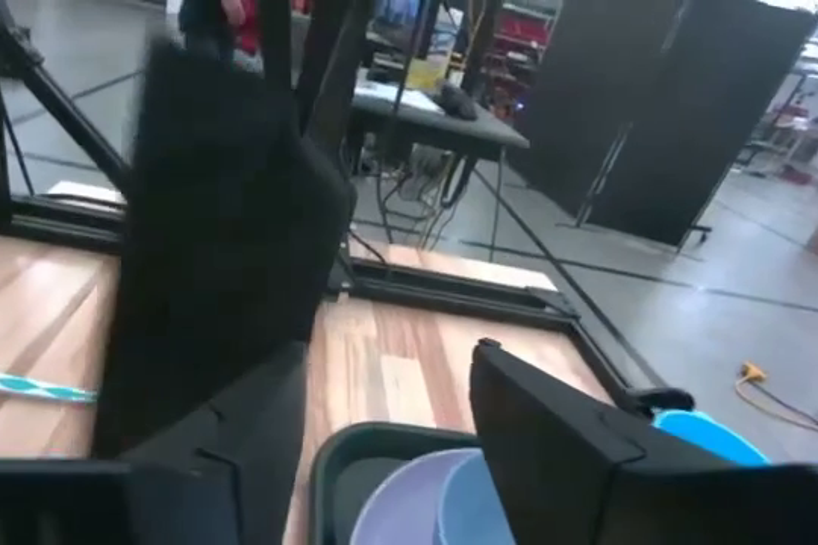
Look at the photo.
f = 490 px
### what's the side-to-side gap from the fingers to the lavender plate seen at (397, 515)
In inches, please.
I'd say 1.1 inches to the right.

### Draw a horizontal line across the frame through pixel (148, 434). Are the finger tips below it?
No.

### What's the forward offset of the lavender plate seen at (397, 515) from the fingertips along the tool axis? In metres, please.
About 0.162 metres, forward only.

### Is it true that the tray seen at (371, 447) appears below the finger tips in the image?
Yes.

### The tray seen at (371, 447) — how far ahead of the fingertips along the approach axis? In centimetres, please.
The tray seen at (371, 447) is 23.4 centimetres ahead.

